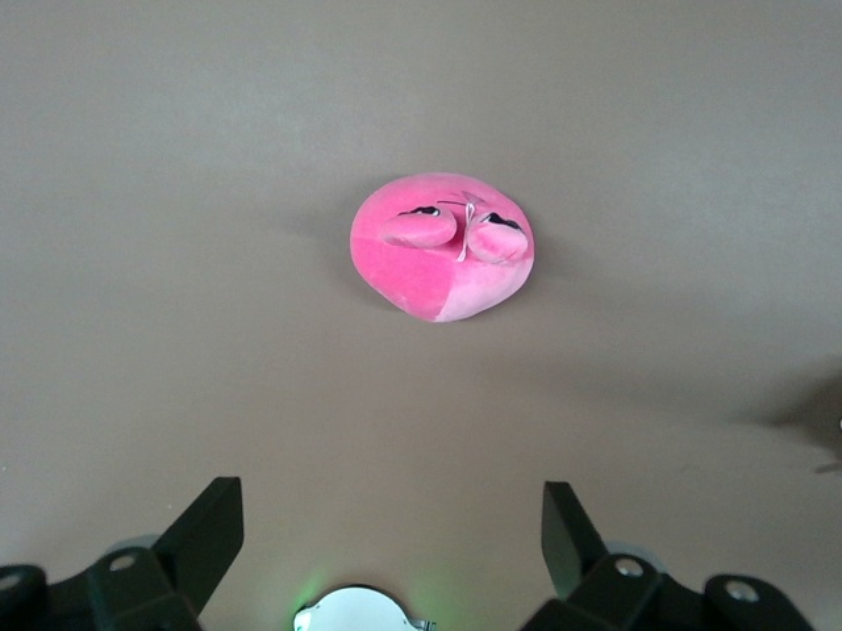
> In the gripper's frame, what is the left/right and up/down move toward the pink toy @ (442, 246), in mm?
Right by 25 mm / up by 102 mm.
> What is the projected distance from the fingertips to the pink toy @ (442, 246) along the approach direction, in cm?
~29.0 cm.
